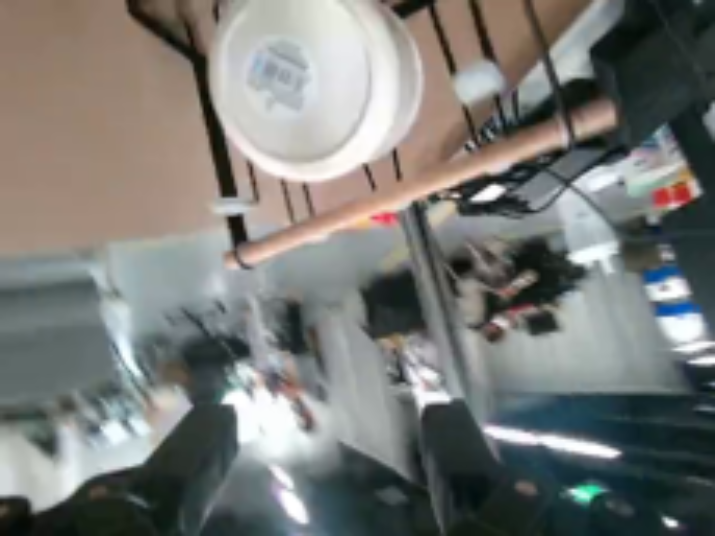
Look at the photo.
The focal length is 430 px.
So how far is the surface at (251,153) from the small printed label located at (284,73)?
Best guess: 4 centimeters.

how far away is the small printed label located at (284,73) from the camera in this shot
The depth is 19 centimeters.

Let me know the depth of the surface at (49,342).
Close to 155 centimeters.

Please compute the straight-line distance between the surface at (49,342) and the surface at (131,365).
The distance is about 436 centimeters.

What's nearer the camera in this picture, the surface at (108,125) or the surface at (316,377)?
The surface at (108,125).

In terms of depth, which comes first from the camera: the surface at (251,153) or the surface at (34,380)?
The surface at (251,153), I think.

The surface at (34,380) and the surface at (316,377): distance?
Straight line: 419 centimeters.

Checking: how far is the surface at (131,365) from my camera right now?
About 542 centimeters.

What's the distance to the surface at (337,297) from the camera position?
It's about 569 centimeters away.

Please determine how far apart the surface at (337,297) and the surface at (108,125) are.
Looks like 532 centimeters.

